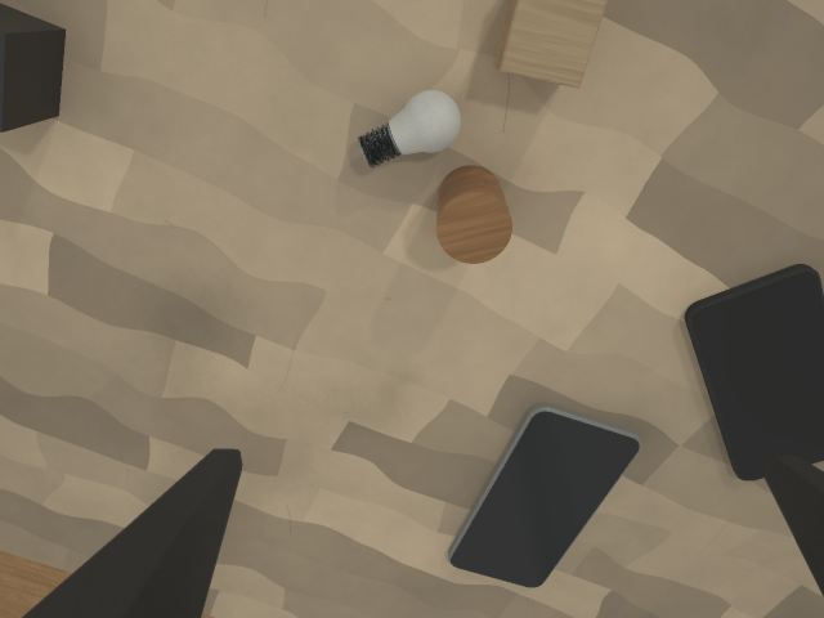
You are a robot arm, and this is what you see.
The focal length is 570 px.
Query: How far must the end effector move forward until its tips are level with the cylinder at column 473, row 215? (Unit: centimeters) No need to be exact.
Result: 16 cm
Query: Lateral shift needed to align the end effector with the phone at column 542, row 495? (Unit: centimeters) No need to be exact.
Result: 7 cm to the right
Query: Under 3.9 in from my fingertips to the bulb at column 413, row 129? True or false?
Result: false
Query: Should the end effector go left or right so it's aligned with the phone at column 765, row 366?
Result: right
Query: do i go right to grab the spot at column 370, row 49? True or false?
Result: false
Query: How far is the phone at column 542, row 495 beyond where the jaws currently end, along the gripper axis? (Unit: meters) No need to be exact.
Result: 0.20 m
